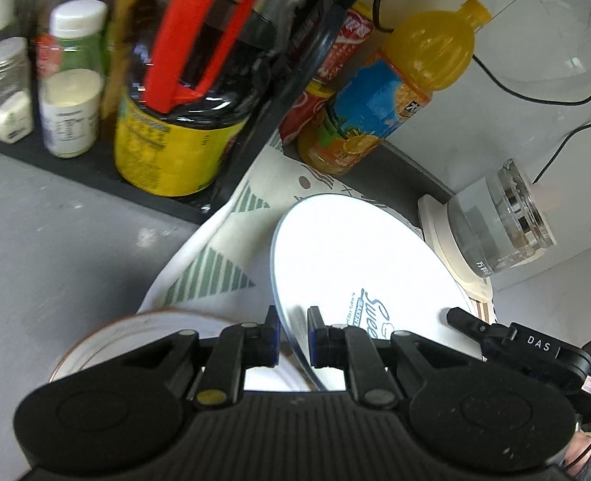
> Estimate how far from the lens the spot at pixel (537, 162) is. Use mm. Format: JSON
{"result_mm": 383}
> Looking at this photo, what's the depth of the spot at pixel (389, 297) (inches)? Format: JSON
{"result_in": 8.4}
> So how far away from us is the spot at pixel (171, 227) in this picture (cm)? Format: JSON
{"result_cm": 22.9}
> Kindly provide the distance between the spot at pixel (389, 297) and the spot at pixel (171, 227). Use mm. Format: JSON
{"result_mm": 188}
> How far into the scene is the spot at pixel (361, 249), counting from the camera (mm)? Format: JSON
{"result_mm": 217}
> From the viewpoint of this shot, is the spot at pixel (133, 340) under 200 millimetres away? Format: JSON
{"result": true}
